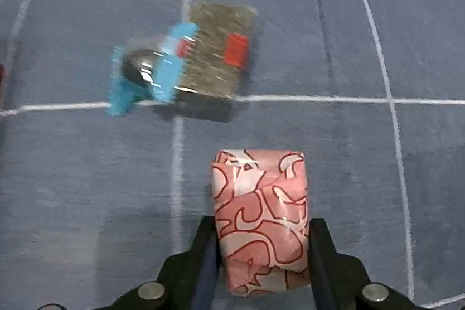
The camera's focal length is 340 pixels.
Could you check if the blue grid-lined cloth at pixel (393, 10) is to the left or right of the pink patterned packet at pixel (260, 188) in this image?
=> Right
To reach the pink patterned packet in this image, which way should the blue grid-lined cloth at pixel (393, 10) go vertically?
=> Down
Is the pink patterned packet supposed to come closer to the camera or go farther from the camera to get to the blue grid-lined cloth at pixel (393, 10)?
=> Farther
